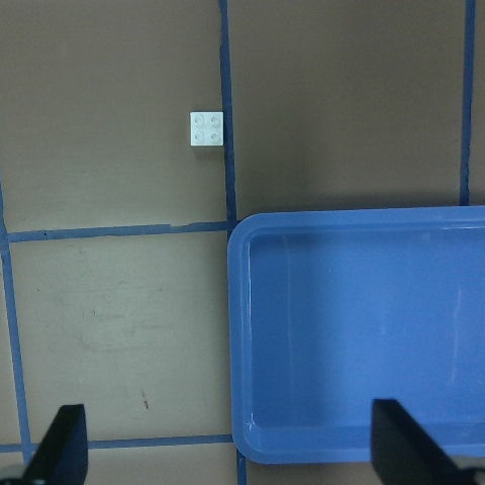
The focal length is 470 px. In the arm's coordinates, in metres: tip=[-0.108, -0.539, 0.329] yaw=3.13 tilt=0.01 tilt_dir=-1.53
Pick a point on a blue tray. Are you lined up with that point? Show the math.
Blue tray: at (358, 305)
Where the gripper would land: (203, 266)
Error right in the picture: about 0.164 m
Error up in the picture: about -0.046 m
Picture right, in the arm's axes = (cos(yaw), sin(yaw)) = (cos(3.13), sin(3.13)) = (-1.000, 0.012)
Picture up, in the arm's axes = (-sin(yaw), cos(yaw)) = (-0.012, -1.000)
Move = error right * picture right + error up * picture up = 0.164 * (-1.000, 0.012) + (-0.046) * (-0.012, -1.000) = (-0.163, 0.048) m
Target = tip + move = (-0.108, -0.539) + (-0.163, 0.048) = (-0.271, -0.491) m
Length of the move = sqrt((-0.163)^2 + 0.048^2) = 0.170 m
Lined up (within 0.02 m)? 0.170 >= 0.02, so no
